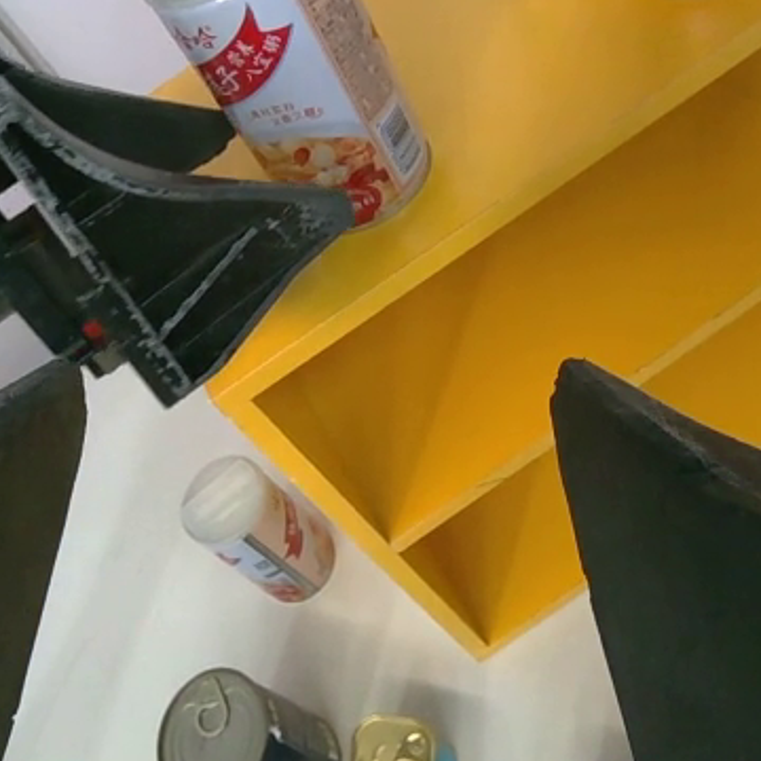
Operator: Which side border of the image, right or left, has more space between it and the dark round tin at pixel (248, 736)?
Robot: right
Operator: After spinning the image half a turn, is the dark round tin at pixel (248, 736) on the right-hand side?
Robot: yes
